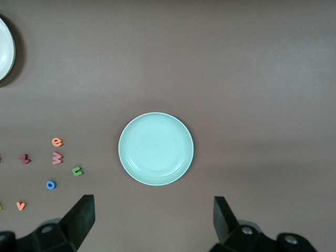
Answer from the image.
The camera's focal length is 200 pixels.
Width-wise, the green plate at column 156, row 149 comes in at 20.1 cm.
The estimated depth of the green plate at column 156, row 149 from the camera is 55.5 cm.
